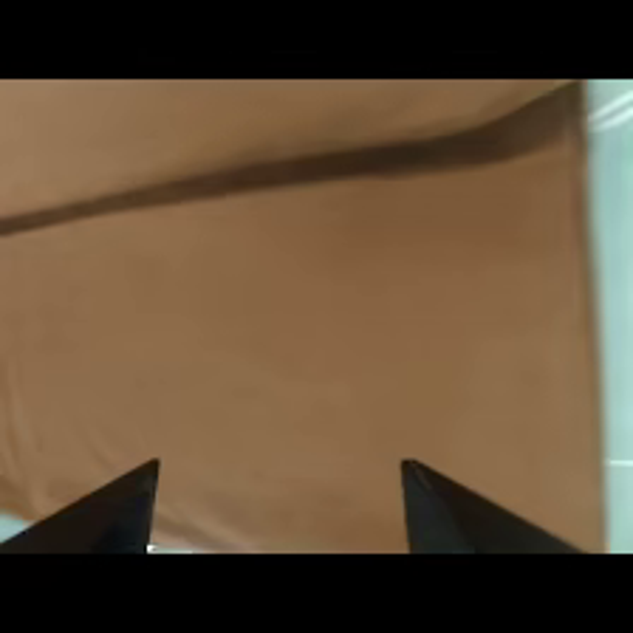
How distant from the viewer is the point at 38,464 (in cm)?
42.3

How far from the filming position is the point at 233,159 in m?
0.280

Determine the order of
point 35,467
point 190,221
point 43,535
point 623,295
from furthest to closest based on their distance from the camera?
point 35,467 > point 190,221 > point 623,295 > point 43,535

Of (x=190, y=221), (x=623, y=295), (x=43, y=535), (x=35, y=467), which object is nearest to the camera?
(x=43, y=535)

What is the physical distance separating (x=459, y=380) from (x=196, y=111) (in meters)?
0.160

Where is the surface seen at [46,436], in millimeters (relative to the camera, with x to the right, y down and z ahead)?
(-144, 54, 409)

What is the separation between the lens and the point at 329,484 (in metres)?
0.300

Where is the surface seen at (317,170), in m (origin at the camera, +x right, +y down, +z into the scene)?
(0.017, -0.073, 0.261)

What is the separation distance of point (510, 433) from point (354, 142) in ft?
0.415

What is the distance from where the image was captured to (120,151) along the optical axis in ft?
1.021

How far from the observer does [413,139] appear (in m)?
0.237

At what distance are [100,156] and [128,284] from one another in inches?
2.51

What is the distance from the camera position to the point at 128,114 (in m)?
0.303

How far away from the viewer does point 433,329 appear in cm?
25.2

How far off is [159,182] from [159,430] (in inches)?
5.19

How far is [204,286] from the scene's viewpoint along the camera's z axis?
307 millimetres

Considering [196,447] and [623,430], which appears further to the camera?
[196,447]

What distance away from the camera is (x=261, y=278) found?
0.288 m

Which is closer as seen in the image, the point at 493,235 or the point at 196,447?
the point at 493,235

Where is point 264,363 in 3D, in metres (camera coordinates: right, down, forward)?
(-0.005, 0.005, 0.301)

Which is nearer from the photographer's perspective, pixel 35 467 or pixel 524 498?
pixel 524 498

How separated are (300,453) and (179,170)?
0.142m

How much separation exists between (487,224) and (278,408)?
0.126 meters
